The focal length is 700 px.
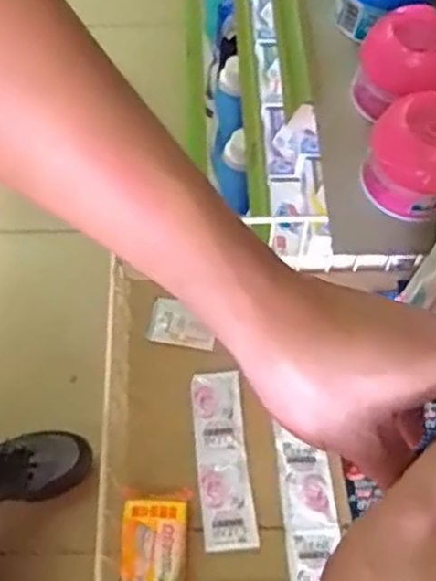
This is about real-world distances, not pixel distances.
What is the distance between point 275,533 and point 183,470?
107 mm

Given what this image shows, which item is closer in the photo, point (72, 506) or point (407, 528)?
point (407, 528)

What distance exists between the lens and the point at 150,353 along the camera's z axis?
0.725 m

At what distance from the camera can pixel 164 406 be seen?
0.712 meters

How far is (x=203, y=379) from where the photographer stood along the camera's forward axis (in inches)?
27.53

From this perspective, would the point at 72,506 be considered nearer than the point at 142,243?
No

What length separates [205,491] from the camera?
2.152 ft

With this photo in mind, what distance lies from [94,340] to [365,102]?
1132 millimetres

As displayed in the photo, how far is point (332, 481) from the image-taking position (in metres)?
0.657

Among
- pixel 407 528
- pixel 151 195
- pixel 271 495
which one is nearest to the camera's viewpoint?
pixel 407 528

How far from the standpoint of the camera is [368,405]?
28.9cm

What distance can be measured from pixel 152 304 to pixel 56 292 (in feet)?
3.060

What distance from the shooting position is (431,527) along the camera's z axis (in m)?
0.253

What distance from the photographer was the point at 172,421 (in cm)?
70.8

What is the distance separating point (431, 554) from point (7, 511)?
1091 mm

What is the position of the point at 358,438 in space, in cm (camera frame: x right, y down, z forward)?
(5.7, 6.0, 29.7)

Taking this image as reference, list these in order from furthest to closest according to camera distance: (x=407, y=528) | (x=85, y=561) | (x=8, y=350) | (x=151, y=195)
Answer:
(x=8, y=350), (x=85, y=561), (x=151, y=195), (x=407, y=528)

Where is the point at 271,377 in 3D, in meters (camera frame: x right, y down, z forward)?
(0.021, 0.035, 0.290)

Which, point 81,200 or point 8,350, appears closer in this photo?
point 81,200

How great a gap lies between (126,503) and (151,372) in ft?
0.455

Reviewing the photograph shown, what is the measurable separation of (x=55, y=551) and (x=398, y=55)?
1005mm

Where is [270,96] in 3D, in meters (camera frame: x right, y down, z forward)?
(0.065, -0.242, 0.857)

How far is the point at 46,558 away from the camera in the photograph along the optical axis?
117.6 centimetres
